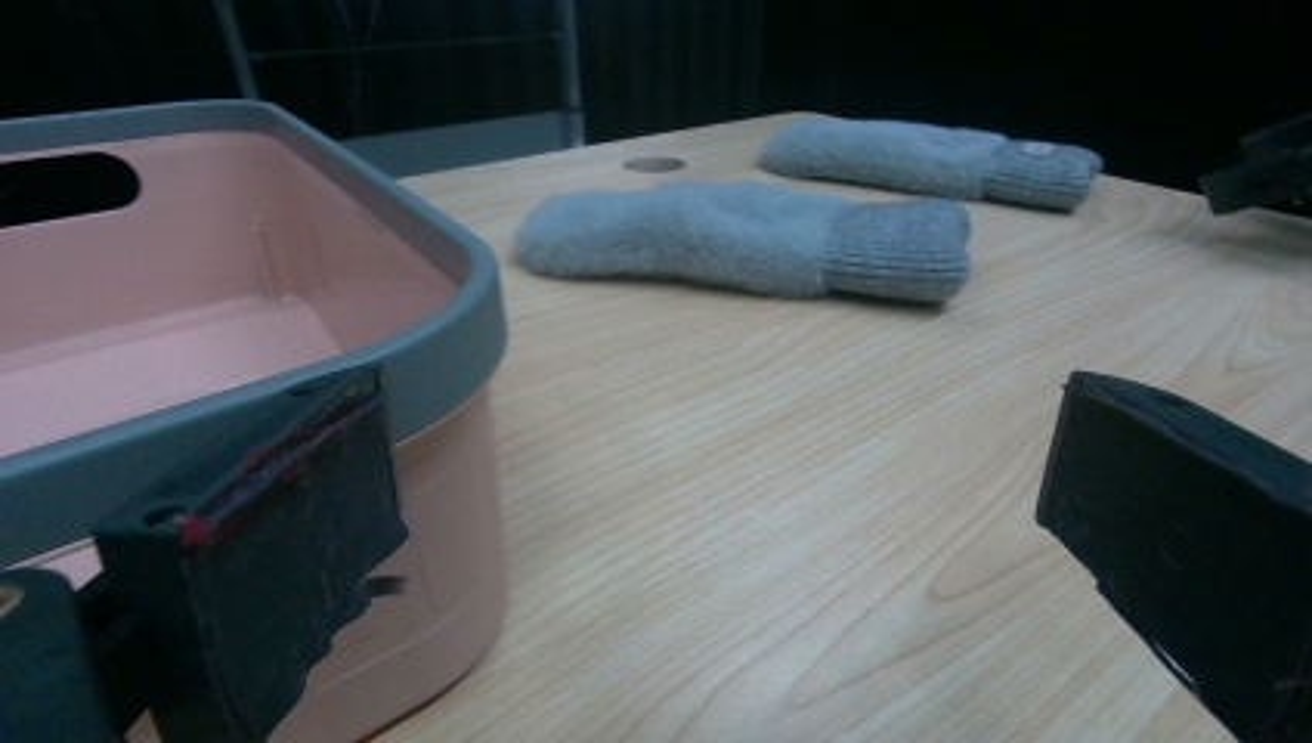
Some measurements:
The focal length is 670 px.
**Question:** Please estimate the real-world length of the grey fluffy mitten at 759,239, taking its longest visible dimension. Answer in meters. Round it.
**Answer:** Approx. 0.22 m

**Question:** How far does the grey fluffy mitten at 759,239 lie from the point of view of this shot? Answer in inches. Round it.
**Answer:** Approx. 12 in

